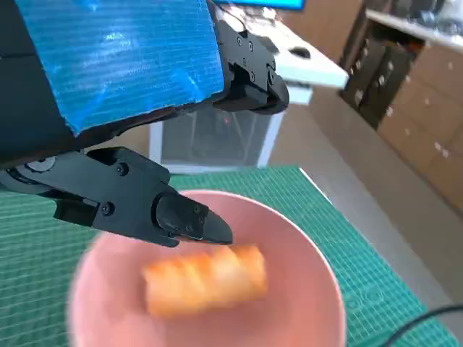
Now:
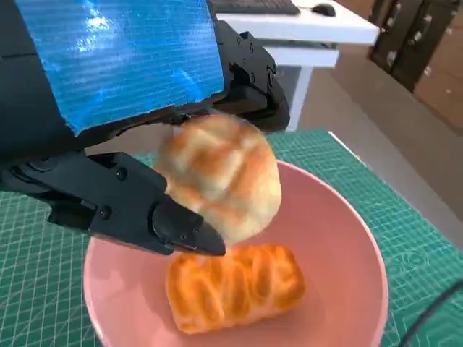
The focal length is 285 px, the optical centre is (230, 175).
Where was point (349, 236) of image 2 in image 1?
[314, 275]
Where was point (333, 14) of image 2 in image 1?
[309, 57]
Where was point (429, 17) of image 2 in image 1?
[391, 64]
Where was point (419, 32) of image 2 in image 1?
[382, 77]
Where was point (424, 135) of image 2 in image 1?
[385, 170]
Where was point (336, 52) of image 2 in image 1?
[310, 90]
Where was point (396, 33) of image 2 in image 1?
[363, 75]
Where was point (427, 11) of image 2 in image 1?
[390, 59]
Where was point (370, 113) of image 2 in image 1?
[338, 146]
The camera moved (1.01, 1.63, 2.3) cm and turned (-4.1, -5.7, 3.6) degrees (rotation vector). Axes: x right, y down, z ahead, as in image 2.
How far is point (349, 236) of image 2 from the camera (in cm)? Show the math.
In image 1: (314, 275)
Lens distortion: small
Corrected for the turn = (314, 275) rotated by (4.1, 5.7, -3.6) degrees = (349, 249)
Shift in y = 249 - 236 = 13 px
Pixels from centre = 249 - 175 = 74 px
Depth = (focal length * move down - pixels from centre * move ahead) / shift = (285 * 1.63 - 74 * 2.3) / 13 = (464.55 - 170.2) / 13 = 294.35 / 13 = 22.6 cm
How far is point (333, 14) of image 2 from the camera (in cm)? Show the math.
In image 1: (309, 57)
Lens distortion: small
Corrected for the turn = (309, 57) rotated by (4.1, 5.7, -3.6) degrees = (335, 22)
Shift in y = 22 - 14 = 8 px, too small to triangulate
Depth: about 103.8 cm
